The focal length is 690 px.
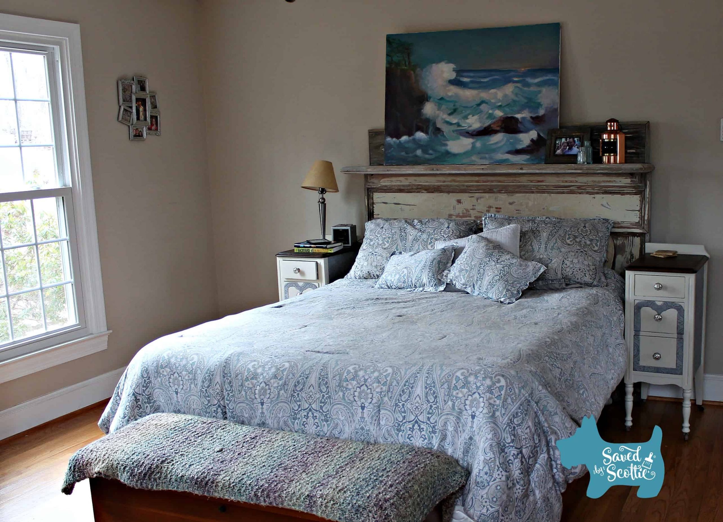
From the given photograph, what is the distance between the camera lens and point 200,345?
2791mm

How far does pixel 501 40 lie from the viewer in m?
4.08

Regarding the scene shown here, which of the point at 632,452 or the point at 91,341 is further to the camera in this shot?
the point at 91,341

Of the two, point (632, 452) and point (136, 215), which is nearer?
point (632, 452)

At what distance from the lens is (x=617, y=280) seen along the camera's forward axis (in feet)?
12.4

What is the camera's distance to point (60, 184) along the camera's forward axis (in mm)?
3957

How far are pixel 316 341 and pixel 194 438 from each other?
0.62m

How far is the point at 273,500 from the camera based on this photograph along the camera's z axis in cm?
201

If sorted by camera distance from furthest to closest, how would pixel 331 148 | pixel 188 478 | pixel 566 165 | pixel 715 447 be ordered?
pixel 331 148 → pixel 566 165 → pixel 715 447 → pixel 188 478

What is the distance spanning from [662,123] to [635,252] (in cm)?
73

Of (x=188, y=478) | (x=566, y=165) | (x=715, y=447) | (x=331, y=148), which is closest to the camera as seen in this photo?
(x=188, y=478)

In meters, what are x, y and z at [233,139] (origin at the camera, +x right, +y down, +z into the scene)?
(-0.93, -0.88, 4.99)

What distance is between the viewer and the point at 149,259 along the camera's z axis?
457cm

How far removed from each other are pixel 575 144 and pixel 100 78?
2835mm

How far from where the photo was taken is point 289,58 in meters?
4.73

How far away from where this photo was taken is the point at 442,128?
429cm

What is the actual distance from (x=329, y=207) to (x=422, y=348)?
7.77 feet

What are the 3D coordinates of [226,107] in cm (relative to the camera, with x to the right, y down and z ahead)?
(-97, -110, 498)

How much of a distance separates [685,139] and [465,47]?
1362 mm

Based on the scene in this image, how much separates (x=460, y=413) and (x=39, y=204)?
279cm

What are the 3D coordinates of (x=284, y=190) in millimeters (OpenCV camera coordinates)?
(-547, -496, 4887)

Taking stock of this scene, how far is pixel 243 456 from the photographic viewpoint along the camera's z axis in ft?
7.23

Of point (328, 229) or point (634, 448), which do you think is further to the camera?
point (328, 229)
